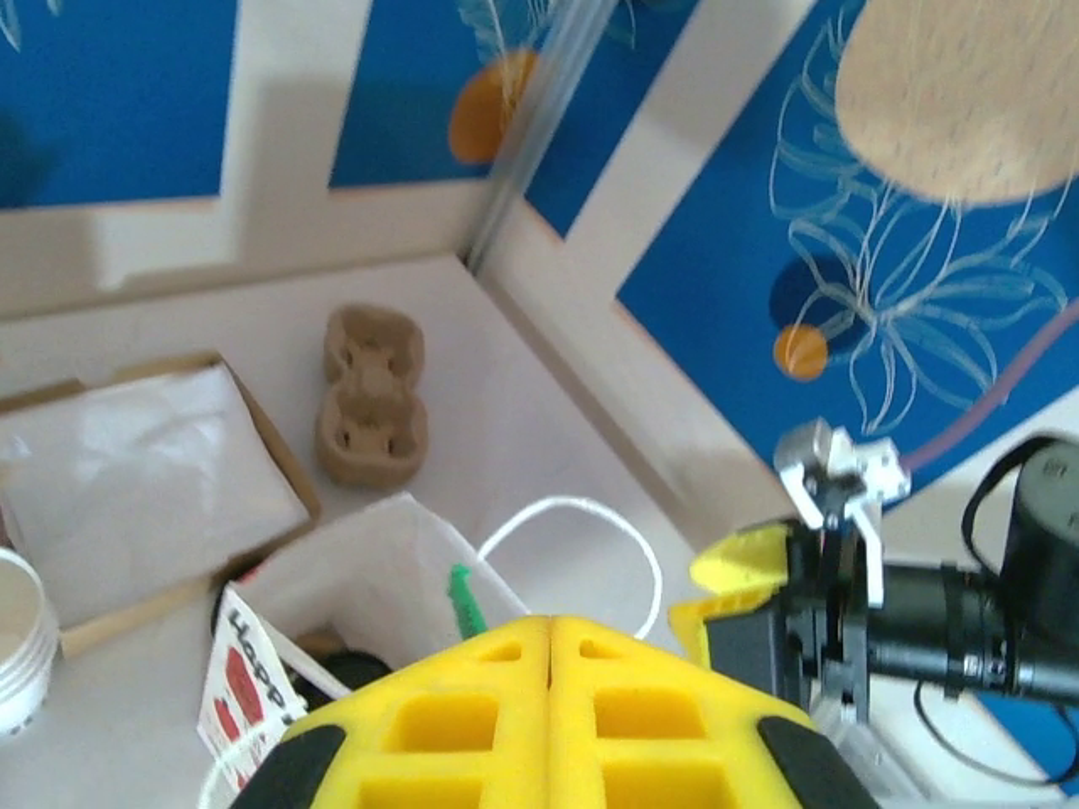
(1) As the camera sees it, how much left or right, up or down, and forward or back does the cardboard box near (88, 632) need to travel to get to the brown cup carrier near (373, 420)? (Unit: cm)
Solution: right: 15.6 cm / up: 15.1 cm / forward: 21.9 cm
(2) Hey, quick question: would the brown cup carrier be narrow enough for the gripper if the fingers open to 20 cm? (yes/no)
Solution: yes
